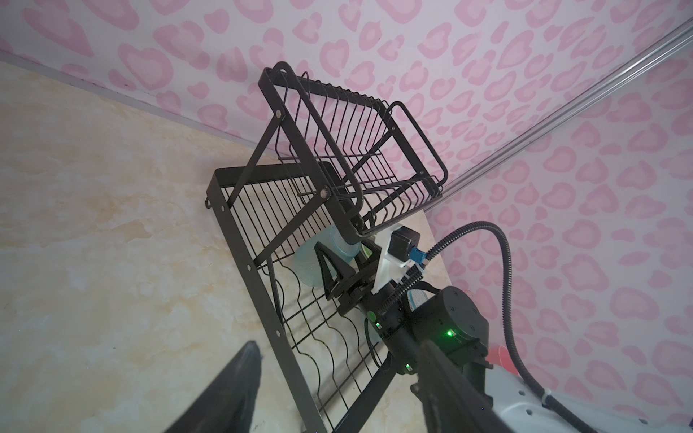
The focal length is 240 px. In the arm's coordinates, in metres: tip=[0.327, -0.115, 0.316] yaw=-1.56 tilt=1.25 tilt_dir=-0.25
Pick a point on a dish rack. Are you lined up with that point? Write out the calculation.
Dish rack: at (318, 200)
Where the gripper would land if it went straight down: (180, 403)
Error right in the picture ≈ 0.030 m
Error up in the picture ≈ 0.146 m
Picture right, in the arm's axes = (cos(yaw), sin(yaw)) = (cos(-1.56), sin(-1.56)) = (0.011, -1.000)
Picture up, in the arm's axes = (-sin(yaw), cos(yaw)) = (1.000, 0.011)
Move = error right * picture right + error up * picture up = 0.030 * (0.011, -1.000) + 0.146 * (1.000, 0.011) = (0.146, -0.028) m
Target = tip + move = (0.327, -0.115) + (0.146, -0.028) = (0.473, -0.143) m
Length of the move = sqrt(0.146^2 + (-0.028)^2) = 0.149 m
Lined up (within 0.02 m)? 0.149 >= 0.02, so no
